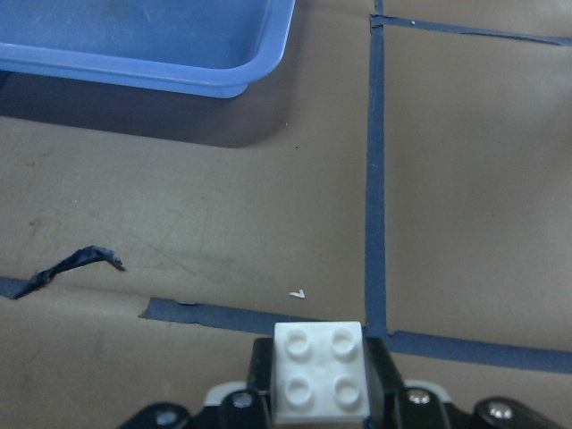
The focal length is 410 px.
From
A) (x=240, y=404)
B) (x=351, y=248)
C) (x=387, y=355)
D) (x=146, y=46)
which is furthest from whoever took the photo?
(x=146, y=46)

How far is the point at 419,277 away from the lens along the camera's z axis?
205 millimetres

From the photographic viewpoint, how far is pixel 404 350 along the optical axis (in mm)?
185

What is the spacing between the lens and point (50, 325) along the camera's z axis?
0.600ft

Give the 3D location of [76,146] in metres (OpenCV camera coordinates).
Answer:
(-0.124, -0.038, 0.237)

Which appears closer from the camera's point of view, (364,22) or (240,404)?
(240,404)

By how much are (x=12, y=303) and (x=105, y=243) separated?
4.7 cm

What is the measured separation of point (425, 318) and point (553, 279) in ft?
0.239

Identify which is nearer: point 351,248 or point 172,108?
point 351,248

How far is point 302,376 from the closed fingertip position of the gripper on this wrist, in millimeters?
19

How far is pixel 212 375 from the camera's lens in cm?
17.5

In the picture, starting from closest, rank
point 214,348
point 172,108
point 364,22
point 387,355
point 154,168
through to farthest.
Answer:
point 387,355, point 214,348, point 154,168, point 172,108, point 364,22

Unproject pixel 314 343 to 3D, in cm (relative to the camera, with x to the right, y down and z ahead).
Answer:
(0.8, 4.8, 14.9)

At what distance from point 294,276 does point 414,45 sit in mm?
207

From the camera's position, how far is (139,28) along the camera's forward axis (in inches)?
11.71

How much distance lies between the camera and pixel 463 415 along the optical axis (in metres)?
0.114

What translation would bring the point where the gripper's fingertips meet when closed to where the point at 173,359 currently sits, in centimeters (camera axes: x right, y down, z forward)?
(-6.2, 0.4, 1.8)

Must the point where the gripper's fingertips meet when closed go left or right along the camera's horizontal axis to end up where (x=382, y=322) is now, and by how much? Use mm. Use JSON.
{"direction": "right", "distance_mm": 31}

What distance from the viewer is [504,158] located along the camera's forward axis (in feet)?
0.820

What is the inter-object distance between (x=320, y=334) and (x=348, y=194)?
3.86 inches

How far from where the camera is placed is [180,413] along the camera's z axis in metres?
0.106

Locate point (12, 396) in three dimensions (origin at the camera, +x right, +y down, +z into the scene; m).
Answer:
(-0.114, 0.075, 0.167)

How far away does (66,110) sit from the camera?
25.1cm

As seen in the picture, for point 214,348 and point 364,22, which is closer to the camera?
point 214,348

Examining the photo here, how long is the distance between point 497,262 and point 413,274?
46 millimetres

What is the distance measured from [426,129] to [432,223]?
70mm

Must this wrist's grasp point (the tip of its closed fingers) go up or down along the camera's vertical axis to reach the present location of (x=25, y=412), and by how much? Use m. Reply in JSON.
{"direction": "down", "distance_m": 0.020}
